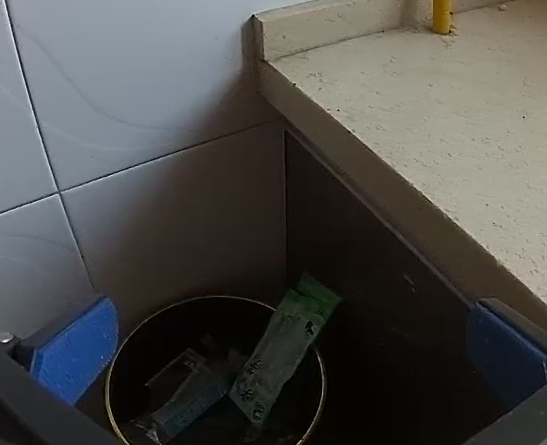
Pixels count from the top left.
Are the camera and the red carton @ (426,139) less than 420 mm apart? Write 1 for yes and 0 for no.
Not in frame
What is the depth value of the round black gold-rimmed trash bin @ (216,379)?
667 mm
Which has the larger distance to the camera, the surface at (455,301) or the surface at (241,392)?
The surface at (241,392)
